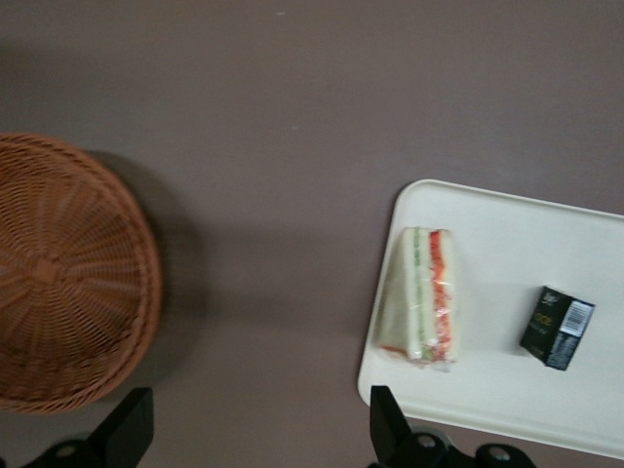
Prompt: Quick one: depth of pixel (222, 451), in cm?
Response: 44.9 centimeters

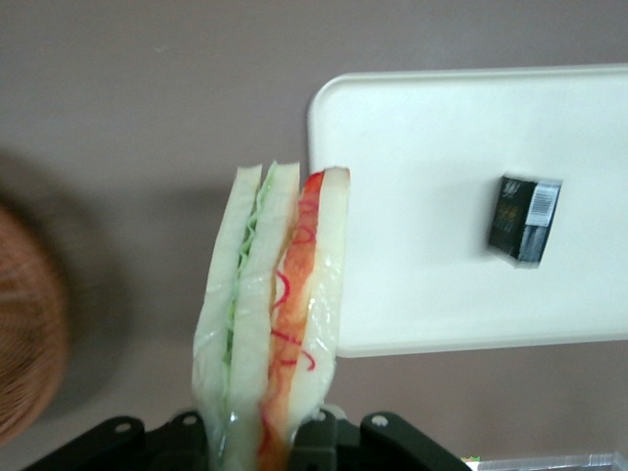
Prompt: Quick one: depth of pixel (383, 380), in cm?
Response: 40.5 centimeters

